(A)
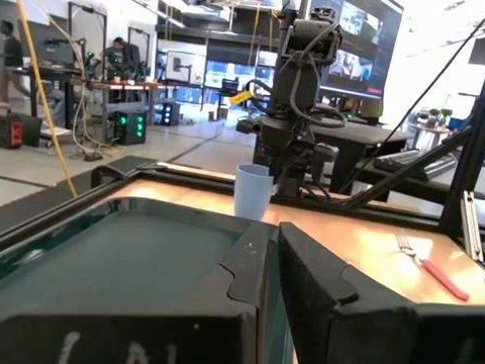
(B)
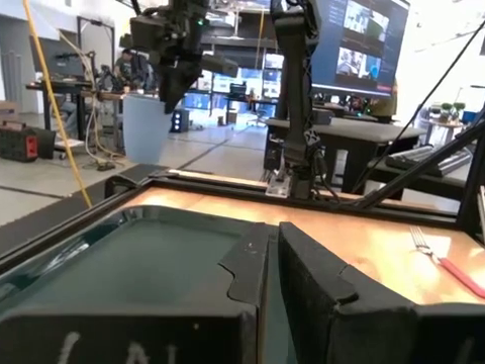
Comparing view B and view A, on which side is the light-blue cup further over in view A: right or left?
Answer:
right
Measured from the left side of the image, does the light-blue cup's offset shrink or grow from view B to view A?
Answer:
grow
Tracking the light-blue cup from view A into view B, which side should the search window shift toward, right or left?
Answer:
left
